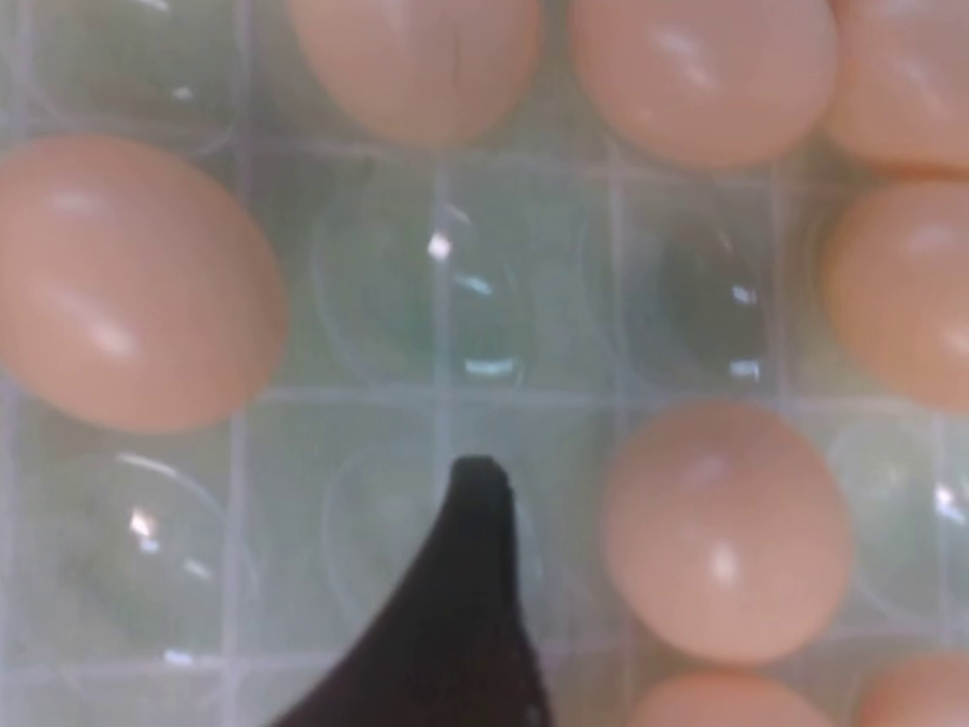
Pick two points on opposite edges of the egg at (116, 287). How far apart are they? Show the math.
True span ≈ 4.5 cm
Opposite edges: (49, 400), (189, 167)
Span in the image = √((189 − 49)² + (400 − 167)²) = 272 px
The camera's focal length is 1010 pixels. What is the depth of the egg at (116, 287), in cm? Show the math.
Depth = focal length × true span ÷ span in the image = 1010 × 4.5 ÷ 272 = 16.7 cm
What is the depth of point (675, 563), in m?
0.188
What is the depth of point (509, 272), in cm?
21.8
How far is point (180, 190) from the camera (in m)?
0.169
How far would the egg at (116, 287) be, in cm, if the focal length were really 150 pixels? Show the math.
Depth = focal length × true span ÷ span in the image = 150 × 4.5 ÷ 272 = 2.5 cm
